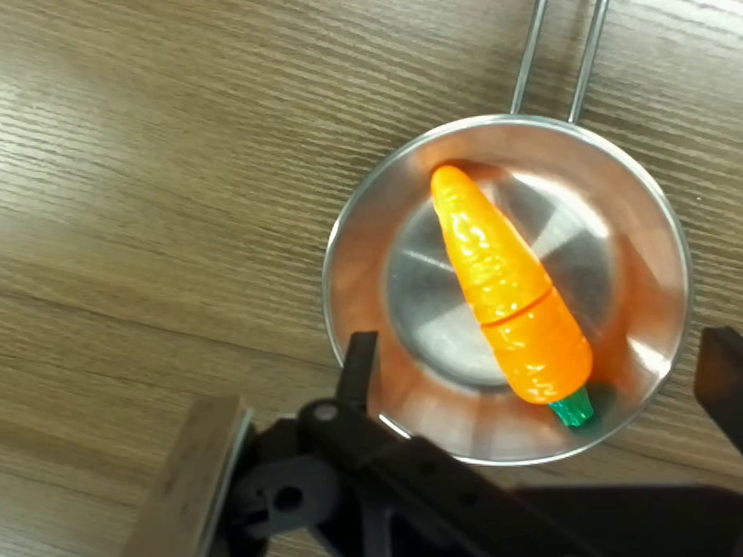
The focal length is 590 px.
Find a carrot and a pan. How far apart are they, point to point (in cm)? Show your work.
Carrot: at (498, 280), depth ≈ 21.3 cm
Pan: at (356, 272), depth ≈ 23.3 cm
Difference in the image plane ≈ 5.4 cm
Depth difference = 23.3 − 21.3 = 2.0 cm
Straight-line distance = √(difference in the image plane² + depth difference²) = √(5.4² + 2.0²) = 5.8 cm
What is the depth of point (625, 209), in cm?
22.1
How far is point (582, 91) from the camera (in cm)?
22.6
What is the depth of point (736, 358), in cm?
14.2
